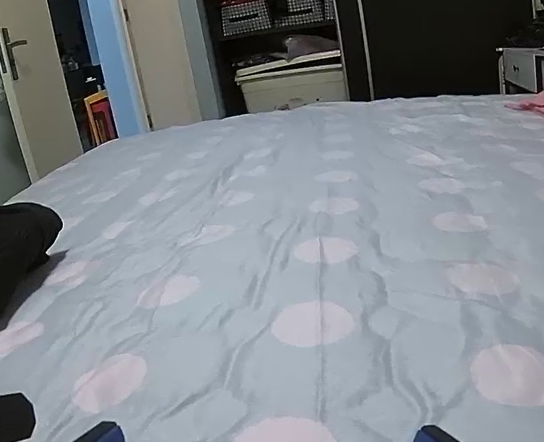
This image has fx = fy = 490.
- Looking at this photo, what's the depth of point (107, 327) (cm)?
= 47.2
- Can you tell me which is farther away, point (11, 44) or point (470, 118)?
= point (11, 44)
- Let me check the distance from point (295, 183) to point (449, 48). In cm, please.
= 184.2
- Are the camera and point (126, 264) separated by more than 40 centimetres? (yes/no)
= Yes
- Can you tell how far point (449, 48) is from the camera (cm)?
= 225.7
- Along the viewing direction, how far away is point (206, 7) (cm)?
= 244.0
- Straight-line distance, point (206, 7) to point (11, 44) (cm)?
= 99.5
- How far is point (107, 327) from point (126, 264) (cm)?
= 15.5
